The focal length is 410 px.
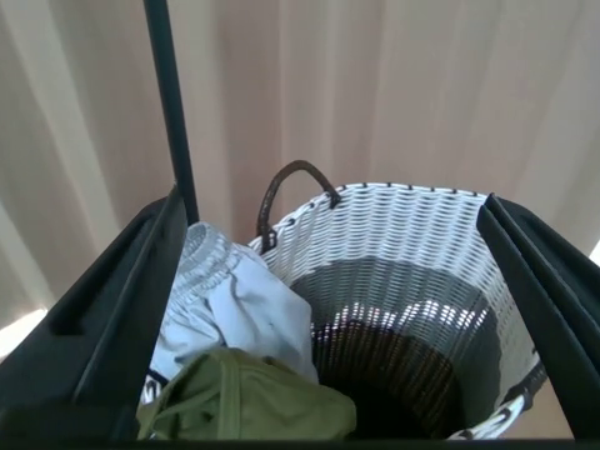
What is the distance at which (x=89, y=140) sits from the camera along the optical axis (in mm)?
624

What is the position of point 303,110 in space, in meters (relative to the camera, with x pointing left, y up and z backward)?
(-0.006, 0.179, -0.637)

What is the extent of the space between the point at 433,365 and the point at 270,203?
47.1cm

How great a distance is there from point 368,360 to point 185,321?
0.502m

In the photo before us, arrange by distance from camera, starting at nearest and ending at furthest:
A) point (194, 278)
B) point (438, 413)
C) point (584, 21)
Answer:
point (194, 278) → point (584, 21) → point (438, 413)

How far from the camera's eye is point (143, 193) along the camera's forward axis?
28.44 inches

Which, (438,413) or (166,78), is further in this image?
(438,413)

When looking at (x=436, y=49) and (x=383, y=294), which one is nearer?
(x=436, y=49)

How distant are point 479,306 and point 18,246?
820 millimetres

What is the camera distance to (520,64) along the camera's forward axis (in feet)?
2.047

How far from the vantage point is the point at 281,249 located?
1.758 feet

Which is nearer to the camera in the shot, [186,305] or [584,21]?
[186,305]

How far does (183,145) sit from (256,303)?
203 mm

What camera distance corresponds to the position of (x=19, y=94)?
63.9 centimetres

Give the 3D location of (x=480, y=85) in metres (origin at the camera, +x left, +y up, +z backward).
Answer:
(-0.286, 0.221, -0.637)

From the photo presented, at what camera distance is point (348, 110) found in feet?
2.092

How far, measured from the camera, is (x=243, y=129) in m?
0.656

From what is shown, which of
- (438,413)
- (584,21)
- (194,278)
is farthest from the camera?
(438,413)

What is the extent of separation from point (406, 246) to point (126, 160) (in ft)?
1.595

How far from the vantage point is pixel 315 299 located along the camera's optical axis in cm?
69.4

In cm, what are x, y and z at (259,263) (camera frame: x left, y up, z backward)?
(3.9, -3.8, -40.5)

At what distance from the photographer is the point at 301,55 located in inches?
23.10

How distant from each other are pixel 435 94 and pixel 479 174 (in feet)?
0.628
